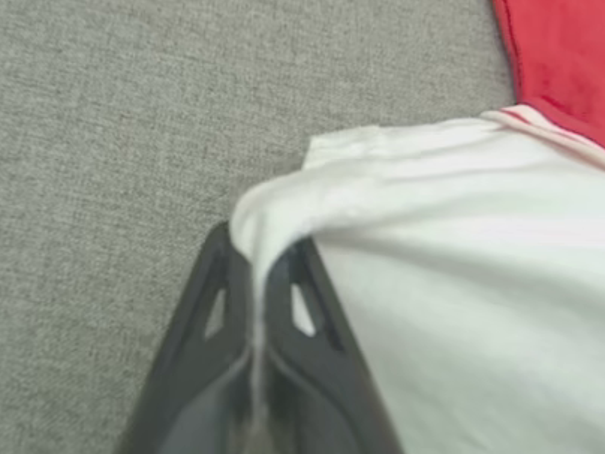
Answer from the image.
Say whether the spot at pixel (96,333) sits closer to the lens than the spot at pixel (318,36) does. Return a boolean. true
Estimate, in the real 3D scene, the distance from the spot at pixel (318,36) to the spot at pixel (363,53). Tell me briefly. Roughly 0.014 metres.
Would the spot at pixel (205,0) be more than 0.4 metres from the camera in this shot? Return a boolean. false
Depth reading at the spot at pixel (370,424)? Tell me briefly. 0.074 metres, roughly.
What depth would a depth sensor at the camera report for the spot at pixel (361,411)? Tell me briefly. About 0.076 metres.
